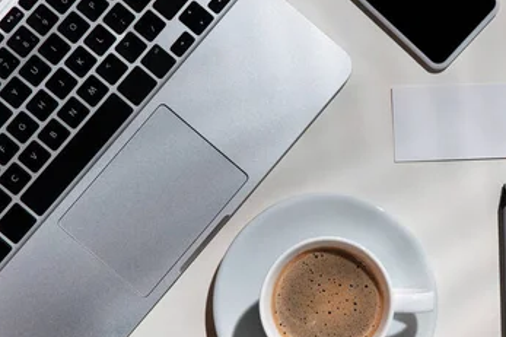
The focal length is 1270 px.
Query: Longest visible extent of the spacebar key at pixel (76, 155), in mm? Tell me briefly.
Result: My estimate is 92 mm.
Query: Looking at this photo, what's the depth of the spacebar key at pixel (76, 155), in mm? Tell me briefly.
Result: Maybe 816 mm.
